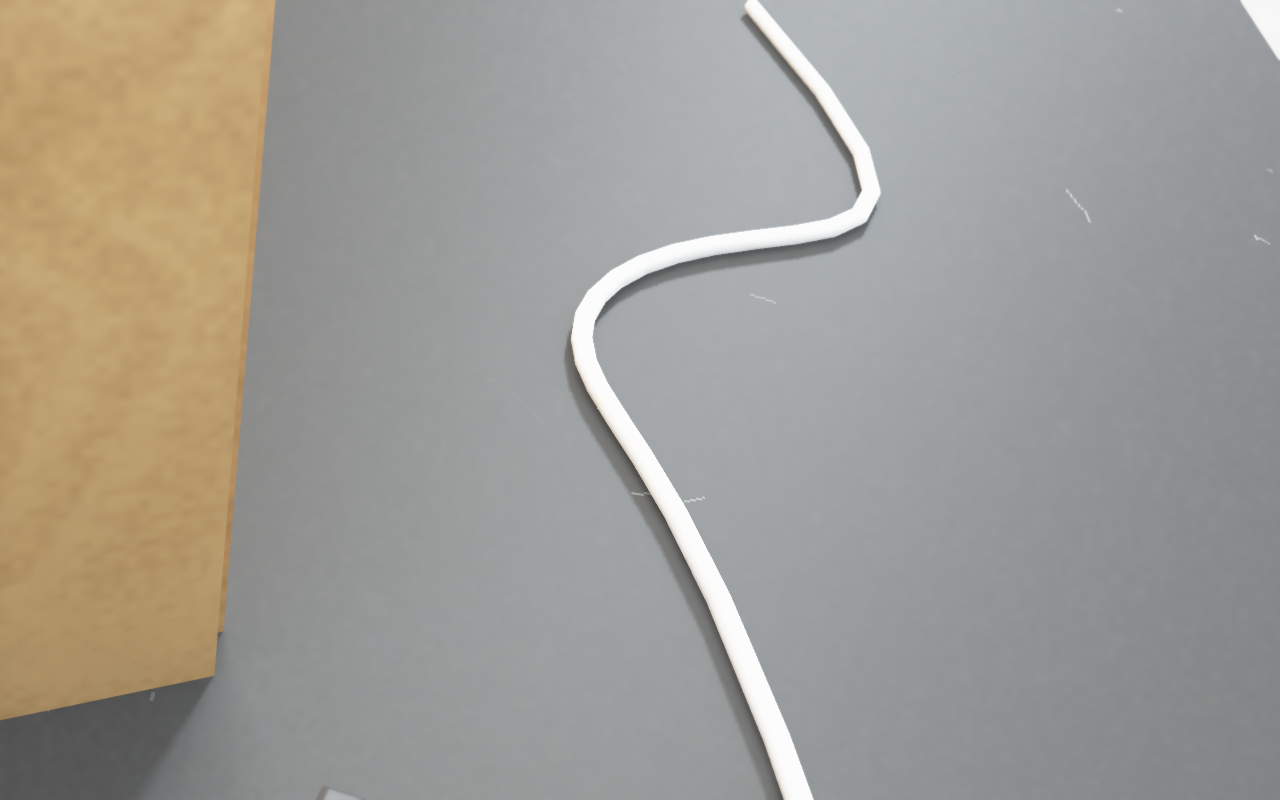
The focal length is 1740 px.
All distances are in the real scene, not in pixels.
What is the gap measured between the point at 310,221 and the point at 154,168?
0.148m

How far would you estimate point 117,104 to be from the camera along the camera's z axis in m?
0.180

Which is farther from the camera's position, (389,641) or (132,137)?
(389,641)

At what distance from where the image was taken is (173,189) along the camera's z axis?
19.0cm

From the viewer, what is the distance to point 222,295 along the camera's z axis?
7.94 inches

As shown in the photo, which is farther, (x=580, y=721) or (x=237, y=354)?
(x=580, y=721)

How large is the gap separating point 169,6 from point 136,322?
0.040m

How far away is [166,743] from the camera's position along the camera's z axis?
0.231 meters

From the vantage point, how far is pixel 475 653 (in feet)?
0.838

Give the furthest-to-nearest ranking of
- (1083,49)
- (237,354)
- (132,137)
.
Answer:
(1083,49), (237,354), (132,137)

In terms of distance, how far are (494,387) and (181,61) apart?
0.431ft

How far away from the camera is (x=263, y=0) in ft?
0.591

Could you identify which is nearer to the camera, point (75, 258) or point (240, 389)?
point (75, 258)

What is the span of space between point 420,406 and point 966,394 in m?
0.106

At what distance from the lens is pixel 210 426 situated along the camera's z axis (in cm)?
21.3

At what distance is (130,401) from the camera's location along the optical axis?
0.205 m

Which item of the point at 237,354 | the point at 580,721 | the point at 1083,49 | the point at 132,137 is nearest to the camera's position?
the point at 132,137

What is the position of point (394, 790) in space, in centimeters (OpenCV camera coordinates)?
(-3.3, 5.2, 23.3)

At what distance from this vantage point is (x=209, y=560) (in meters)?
0.228

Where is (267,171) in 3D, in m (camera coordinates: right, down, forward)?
(-0.074, -0.045, 0.345)

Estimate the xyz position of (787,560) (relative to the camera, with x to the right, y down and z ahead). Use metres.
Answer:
(0.024, 0.026, 0.286)

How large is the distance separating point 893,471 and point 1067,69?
0.640ft

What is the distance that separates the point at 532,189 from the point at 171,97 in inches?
7.09
